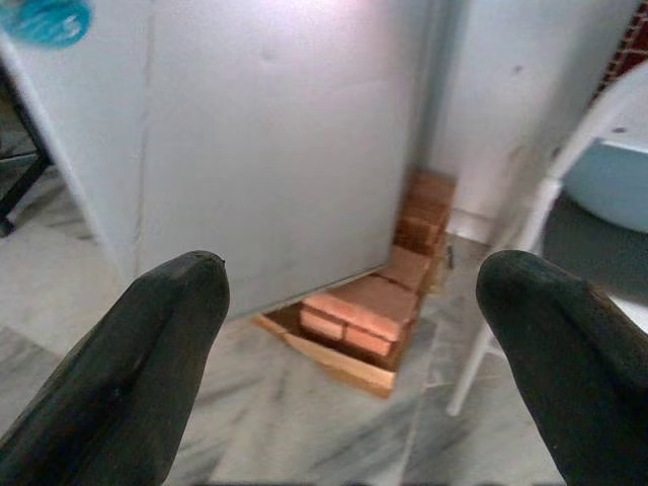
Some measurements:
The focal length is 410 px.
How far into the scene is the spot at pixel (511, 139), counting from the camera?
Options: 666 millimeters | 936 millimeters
936 millimeters
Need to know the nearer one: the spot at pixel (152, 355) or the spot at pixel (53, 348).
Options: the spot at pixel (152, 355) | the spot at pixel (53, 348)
the spot at pixel (152, 355)
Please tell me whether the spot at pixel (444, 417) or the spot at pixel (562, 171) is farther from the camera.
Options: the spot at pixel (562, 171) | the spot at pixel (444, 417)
the spot at pixel (444, 417)
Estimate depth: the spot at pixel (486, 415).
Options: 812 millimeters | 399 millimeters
812 millimeters
